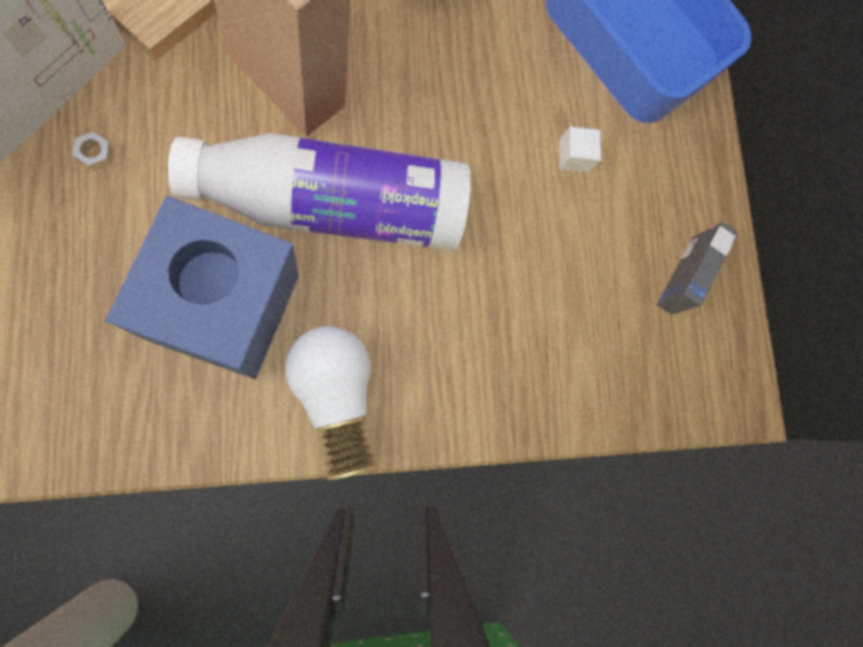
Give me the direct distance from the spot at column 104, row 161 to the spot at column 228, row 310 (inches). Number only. 5
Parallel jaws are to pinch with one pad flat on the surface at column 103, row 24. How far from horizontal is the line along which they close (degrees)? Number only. 0
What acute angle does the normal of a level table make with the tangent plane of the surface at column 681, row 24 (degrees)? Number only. 89
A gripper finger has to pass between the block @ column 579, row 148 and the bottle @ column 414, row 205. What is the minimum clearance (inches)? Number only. 3
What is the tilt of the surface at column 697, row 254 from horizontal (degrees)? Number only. 89
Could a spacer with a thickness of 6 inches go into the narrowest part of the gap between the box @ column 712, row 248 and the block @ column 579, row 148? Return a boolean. False
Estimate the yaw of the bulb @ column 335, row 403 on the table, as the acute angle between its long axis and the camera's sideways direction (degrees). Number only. 76
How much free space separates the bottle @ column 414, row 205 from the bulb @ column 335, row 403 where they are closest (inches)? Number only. 2
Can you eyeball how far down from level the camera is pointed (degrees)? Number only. 76
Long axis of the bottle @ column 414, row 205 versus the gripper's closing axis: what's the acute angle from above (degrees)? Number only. 6
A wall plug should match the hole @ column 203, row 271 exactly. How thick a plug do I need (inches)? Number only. 1
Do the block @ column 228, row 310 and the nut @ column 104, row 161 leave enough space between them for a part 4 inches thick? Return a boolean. False
